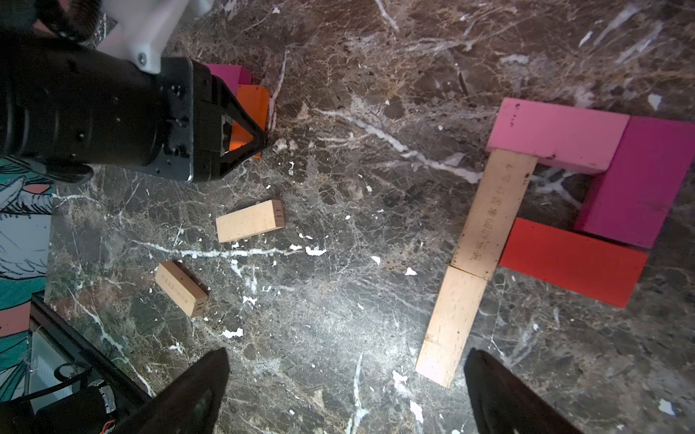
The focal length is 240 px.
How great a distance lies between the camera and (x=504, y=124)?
0.150m

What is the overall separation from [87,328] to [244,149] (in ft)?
1.432

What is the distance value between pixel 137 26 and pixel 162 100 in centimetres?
3.7

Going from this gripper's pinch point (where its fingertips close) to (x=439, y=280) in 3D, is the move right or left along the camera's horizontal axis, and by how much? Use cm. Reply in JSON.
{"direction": "right", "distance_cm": 7.0}

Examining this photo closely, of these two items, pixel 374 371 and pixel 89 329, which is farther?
pixel 89 329

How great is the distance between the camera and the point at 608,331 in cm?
14.3

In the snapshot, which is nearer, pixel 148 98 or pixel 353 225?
pixel 148 98

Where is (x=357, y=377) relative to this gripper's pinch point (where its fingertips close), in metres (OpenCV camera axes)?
(0.011, 0.071, 0.112)

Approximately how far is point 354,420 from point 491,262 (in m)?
0.167

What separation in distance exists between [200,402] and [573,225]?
8.15 inches

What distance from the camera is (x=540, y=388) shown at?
0.156 metres

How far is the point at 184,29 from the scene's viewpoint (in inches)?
11.50

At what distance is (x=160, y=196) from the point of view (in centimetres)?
31.5

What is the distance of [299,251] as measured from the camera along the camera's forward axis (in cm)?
23.0

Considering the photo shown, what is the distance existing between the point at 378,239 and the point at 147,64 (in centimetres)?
18.0

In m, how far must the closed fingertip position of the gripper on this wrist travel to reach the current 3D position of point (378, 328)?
0.111

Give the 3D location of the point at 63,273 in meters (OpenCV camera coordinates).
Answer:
(-0.494, 0.083, 0.429)

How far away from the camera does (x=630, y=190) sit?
12.8 cm

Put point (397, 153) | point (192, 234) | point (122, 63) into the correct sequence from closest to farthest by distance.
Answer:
1. point (122, 63)
2. point (397, 153)
3. point (192, 234)

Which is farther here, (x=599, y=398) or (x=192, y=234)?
(x=192, y=234)

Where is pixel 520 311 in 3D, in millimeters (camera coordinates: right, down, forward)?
(116, 54, 160)

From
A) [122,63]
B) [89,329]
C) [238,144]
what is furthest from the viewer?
[89,329]

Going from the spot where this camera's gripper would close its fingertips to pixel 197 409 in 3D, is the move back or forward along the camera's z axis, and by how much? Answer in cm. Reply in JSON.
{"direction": "back", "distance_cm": 1.8}

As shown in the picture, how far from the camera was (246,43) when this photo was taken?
25.3 centimetres

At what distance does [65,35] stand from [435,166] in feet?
0.697

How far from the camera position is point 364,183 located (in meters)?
0.203

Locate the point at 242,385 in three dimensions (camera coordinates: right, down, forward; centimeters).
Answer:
(-10.8, 16.1, 26.0)
